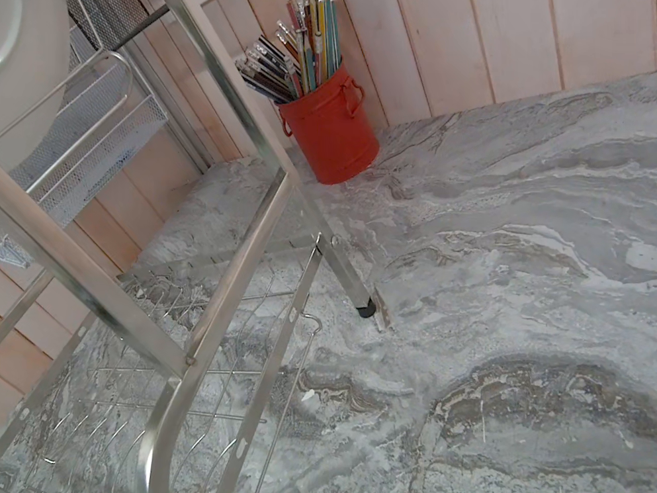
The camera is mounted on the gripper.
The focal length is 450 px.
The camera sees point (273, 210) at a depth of 29.5cm.
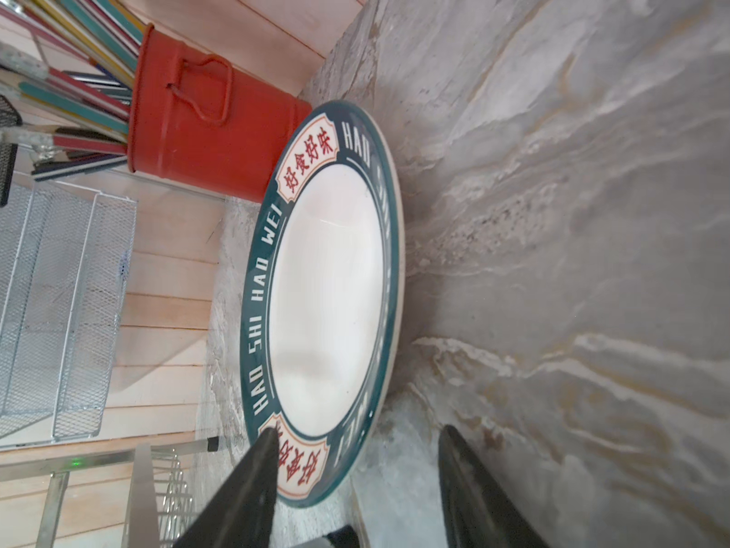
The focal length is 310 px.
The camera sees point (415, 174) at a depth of 13.4cm.
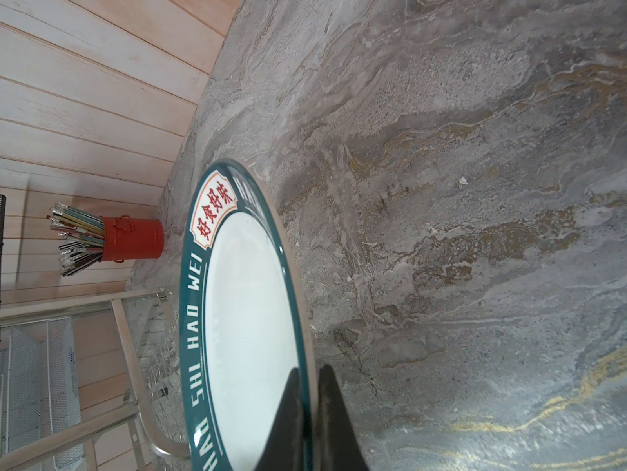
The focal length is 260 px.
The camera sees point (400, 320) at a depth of 25.9cm.
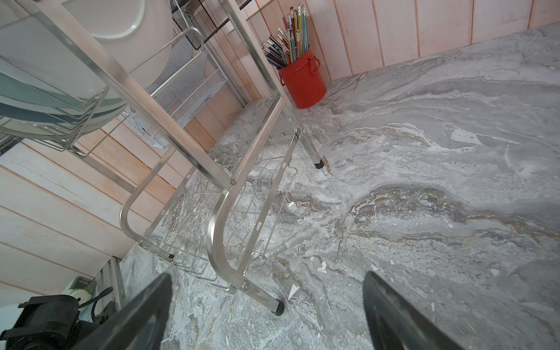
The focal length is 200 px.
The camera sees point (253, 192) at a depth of 44.0cm.
